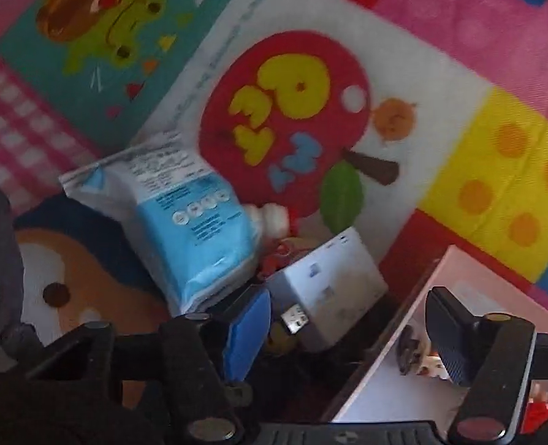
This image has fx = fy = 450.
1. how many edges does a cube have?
12 edges
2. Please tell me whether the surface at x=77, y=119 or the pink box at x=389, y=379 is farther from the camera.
surface at x=77, y=119
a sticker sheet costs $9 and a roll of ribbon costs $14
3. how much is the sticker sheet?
$9
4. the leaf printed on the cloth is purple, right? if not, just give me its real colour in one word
green
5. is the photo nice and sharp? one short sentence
no, it's rather soft and blurry.
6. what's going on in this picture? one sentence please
a gripper is over a colourful patterned cloth with a blue and white packet, a small white box and a pale pink bin on it.
